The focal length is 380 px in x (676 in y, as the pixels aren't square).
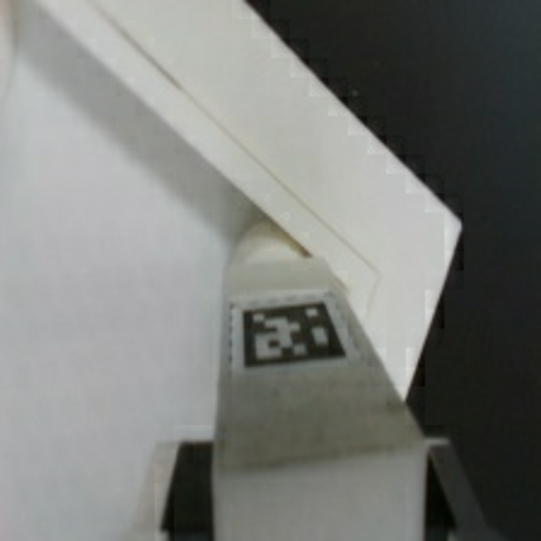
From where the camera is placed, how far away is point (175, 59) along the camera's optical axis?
110mm

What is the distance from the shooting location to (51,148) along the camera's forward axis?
0.13 m

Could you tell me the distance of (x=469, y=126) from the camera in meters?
0.15

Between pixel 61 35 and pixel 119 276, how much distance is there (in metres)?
0.05

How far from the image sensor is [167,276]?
0.471 feet

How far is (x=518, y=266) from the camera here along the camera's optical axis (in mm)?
159

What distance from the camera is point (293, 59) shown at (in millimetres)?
114

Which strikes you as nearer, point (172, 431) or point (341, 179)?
point (341, 179)

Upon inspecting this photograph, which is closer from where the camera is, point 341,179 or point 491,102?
point 341,179

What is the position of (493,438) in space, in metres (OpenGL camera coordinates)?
(0.096, -0.043, -0.168)

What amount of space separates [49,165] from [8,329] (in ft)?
0.13

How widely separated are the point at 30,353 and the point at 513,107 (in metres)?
0.19

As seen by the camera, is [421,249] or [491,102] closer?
[421,249]

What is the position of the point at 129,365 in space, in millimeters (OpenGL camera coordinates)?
(-56, -22, -147)

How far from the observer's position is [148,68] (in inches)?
4.29

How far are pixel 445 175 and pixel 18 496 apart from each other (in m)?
0.18

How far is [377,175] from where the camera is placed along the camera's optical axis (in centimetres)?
12.1

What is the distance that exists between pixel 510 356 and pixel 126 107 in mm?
165

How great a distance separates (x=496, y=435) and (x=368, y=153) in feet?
0.34

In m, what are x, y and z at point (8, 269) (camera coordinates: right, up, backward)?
(-0.096, -0.001, -0.138)

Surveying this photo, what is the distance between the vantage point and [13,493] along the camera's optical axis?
14.9 cm
